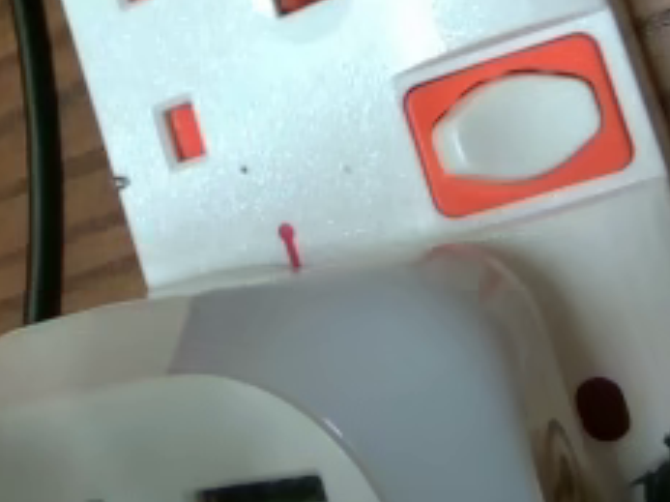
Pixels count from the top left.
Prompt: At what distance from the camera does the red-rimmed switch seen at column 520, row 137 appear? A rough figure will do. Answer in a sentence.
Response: The estimated depth of the red-rimmed switch seen at column 520, row 137 from the camera is 0.11 m.

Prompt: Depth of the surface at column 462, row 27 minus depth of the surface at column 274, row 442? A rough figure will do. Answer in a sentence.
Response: With the surface at column 274, row 442 set to zero depth, the surface at column 462, row 27 sits at 0.02 m.

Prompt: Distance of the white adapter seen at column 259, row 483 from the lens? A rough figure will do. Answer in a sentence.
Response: From the look of it, the white adapter seen at column 259, row 483 is 0.09 m from the camera.

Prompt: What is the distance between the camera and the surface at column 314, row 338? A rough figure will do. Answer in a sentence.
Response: Looking through the camera, the surface at column 314, row 338 is about 0.08 m away.

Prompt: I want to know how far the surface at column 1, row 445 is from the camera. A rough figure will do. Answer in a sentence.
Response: The surface at column 1, row 445 lies at roughly 0.10 m from the camera.

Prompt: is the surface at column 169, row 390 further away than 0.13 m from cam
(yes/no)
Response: no

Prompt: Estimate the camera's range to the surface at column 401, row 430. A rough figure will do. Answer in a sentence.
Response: The camera is separated from the surface at column 401, row 430 by 0.08 m.

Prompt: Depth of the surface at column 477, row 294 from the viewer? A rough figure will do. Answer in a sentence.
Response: The range from the camera to the surface at column 477, row 294 is 0.09 m.

